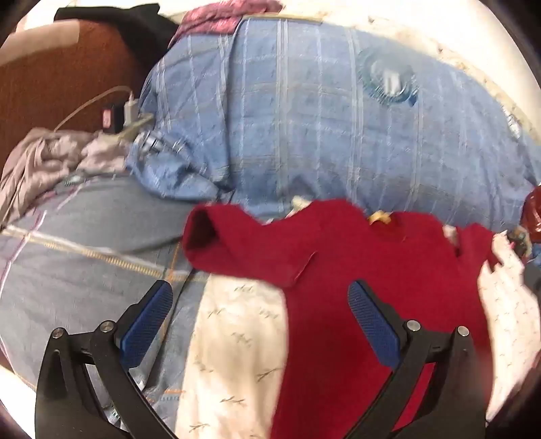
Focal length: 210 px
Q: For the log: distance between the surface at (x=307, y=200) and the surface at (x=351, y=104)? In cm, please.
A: I'd say 23.1 cm.
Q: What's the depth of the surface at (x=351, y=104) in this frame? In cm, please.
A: Maybe 35.2 cm.
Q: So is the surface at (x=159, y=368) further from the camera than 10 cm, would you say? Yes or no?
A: Yes.
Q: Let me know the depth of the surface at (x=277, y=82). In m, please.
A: 0.357 m from the camera.
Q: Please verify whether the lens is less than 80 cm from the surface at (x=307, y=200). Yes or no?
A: Yes.
